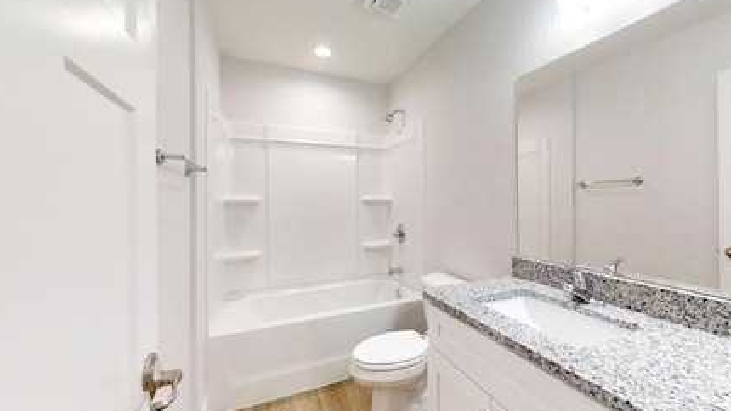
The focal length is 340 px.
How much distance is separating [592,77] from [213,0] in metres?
1.97

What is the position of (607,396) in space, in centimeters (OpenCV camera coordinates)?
(50, 39, 65)

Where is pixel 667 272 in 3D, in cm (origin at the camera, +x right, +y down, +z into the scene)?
(101, 22, 103)

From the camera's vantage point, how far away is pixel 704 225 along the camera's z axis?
0.94 m

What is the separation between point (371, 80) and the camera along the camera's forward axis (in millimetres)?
3100

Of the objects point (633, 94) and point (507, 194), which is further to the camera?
point (507, 194)

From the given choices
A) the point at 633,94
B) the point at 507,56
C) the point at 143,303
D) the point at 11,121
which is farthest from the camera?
the point at 507,56

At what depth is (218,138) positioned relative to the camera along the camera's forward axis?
2385 mm

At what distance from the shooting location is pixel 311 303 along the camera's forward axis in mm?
2877

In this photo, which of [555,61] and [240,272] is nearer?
[555,61]

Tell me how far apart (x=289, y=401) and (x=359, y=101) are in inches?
93.8

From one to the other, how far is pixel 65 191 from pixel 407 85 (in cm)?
263

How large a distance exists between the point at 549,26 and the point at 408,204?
1.62 m

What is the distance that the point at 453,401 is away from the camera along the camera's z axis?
4.05 feet

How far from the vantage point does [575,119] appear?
1354 millimetres

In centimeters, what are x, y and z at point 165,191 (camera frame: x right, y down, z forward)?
(-70, -6, 132)

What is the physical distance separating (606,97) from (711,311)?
81 centimetres

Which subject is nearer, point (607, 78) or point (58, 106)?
point (58, 106)

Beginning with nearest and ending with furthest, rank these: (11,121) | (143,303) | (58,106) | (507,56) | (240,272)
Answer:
(11,121) → (58,106) → (143,303) → (507,56) → (240,272)

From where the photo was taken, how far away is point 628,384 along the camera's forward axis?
0.66 metres

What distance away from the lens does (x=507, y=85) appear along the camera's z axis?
5.46 ft

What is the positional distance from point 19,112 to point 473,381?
1.22 m

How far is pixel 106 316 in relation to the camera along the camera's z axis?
551 millimetres
